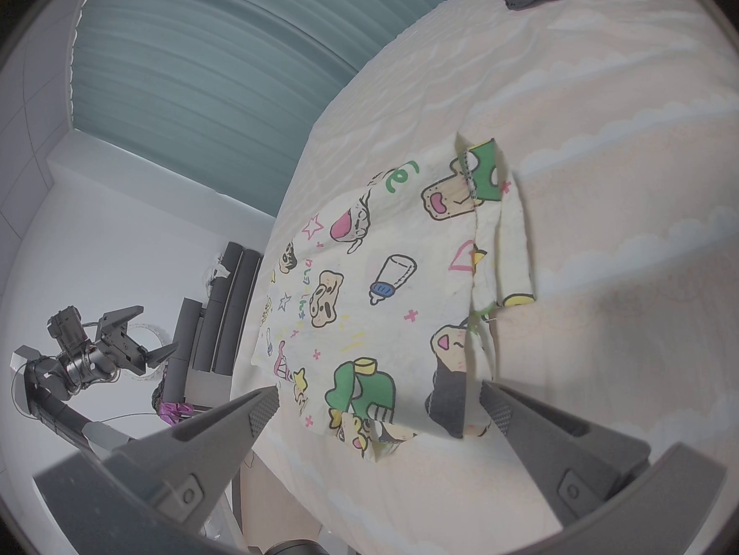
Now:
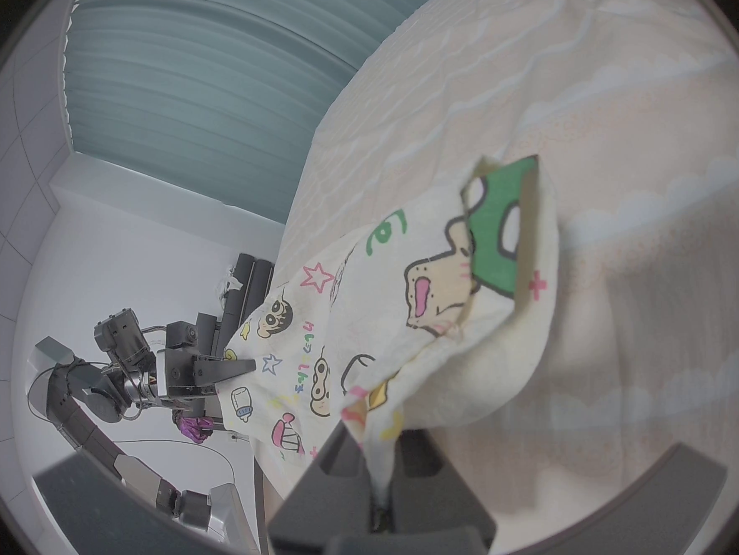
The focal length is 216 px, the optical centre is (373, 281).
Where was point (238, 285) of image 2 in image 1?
[225, 273]
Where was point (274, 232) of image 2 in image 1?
[264, 224]
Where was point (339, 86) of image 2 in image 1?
[338, 85]
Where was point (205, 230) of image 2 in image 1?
[196, 216]
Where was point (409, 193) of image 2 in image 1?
[386, 171]
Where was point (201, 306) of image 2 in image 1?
[187, 291]
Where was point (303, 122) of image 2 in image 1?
[301, 117]
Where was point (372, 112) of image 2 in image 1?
[365, 111]
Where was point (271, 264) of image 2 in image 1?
[259, 253]
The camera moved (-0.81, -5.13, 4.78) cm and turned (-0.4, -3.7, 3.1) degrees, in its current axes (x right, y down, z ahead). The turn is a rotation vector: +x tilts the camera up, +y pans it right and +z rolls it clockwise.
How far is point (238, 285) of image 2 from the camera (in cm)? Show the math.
Match in image 1: (225, 273)
Lens distortion: too large to triangulate
Estimated depth ≈ 176.6 cm
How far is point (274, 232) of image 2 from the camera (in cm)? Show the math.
Match in image 1: (264, 224)
Lens distortion: too large to triangulate
Estimated depth ≈ 214.6 cm
